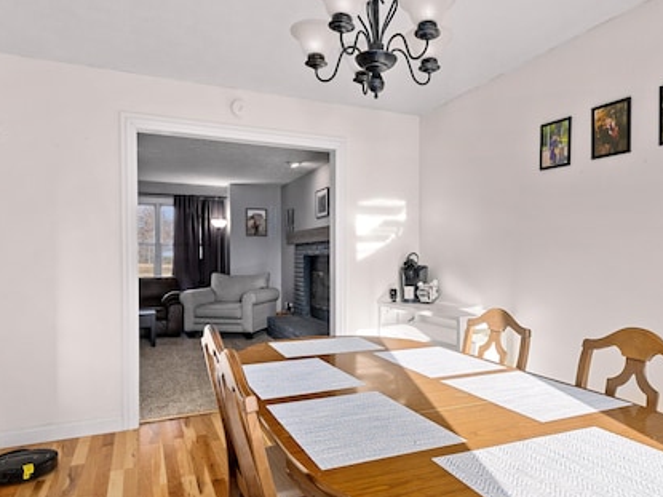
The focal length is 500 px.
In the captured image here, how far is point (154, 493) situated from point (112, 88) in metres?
2.49

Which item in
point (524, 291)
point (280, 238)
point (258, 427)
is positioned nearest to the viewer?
point (258, 427)

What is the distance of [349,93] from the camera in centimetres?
377

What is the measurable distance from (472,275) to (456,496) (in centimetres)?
286

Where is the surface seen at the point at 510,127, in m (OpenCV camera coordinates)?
(1.21, -0.82, 3.26)

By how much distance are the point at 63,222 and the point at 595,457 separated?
3.25 metres

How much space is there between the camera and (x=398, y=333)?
4061 mm

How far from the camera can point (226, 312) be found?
658 cm

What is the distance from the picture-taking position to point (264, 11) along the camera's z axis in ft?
8.33

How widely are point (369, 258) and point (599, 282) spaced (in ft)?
6.47

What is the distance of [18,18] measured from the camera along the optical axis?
8.80ft

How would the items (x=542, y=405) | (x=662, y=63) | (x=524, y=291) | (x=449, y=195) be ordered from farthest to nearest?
(x=449, y=195) > (x=524, y=291) > (x=662, y=63) > (x=542, y=405)

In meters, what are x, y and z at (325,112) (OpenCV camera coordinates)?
(-0.04, -1.10, 4.03)

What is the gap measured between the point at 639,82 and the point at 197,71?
2.64 meters

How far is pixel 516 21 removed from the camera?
8.37 feet

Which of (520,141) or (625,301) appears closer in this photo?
(625,301)

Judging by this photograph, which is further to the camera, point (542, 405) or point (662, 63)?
point (662, 63)

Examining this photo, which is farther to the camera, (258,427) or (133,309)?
(133,309)

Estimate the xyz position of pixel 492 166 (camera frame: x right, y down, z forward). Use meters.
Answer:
(1.14, -0.58, 3.43)

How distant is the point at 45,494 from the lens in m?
2.55

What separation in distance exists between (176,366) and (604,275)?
4.01 metres

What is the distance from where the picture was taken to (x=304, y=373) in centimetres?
181

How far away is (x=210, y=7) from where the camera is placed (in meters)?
2.51
